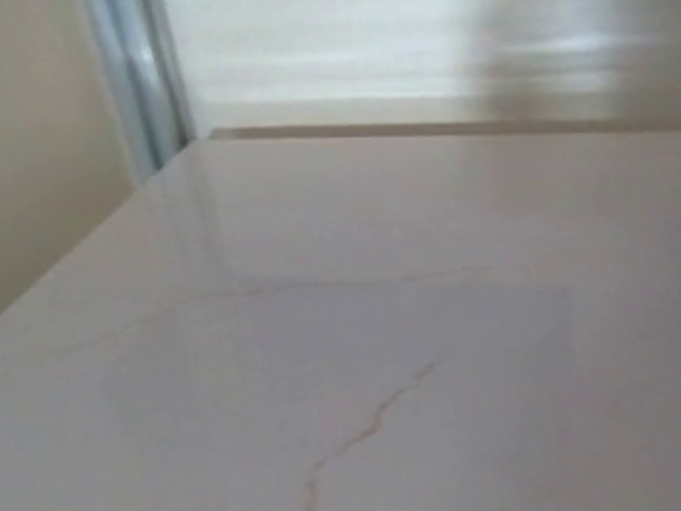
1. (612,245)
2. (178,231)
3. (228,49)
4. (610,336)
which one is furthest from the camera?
(228,49)

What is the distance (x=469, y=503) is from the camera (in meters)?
0.24

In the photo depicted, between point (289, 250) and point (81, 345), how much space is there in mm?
106

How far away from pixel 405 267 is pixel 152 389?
12.3cm

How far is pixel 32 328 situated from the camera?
1.238ft

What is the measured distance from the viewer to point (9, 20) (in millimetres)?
470

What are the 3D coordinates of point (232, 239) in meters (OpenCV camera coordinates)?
(-0.053, -0.007, 0.424)

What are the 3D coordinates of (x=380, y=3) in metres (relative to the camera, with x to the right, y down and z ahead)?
(0.025, -0.150, 0.517)

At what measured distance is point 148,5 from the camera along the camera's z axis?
0.55 metres

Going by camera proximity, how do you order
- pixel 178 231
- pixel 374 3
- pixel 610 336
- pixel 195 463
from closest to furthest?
pixel 195 463
pixel 610 336
pixel 178 231
pixel 374 3

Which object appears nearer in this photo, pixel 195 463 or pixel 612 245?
pixel 195 463

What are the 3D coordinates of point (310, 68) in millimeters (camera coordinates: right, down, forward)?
(-18, -118, 550)

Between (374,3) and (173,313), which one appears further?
(374,3)

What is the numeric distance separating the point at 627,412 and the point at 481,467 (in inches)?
2.09

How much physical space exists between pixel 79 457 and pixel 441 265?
0.563ft

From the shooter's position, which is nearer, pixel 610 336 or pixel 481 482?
pixel 481 482

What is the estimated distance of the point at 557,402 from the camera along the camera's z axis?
0.27 meters

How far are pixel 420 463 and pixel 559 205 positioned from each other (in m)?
0.19

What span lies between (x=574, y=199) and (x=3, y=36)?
0.31 m

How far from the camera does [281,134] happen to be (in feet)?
1.87

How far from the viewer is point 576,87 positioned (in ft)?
1.66

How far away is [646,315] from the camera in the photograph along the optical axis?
0.31 metres

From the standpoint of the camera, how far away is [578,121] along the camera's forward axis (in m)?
0.51
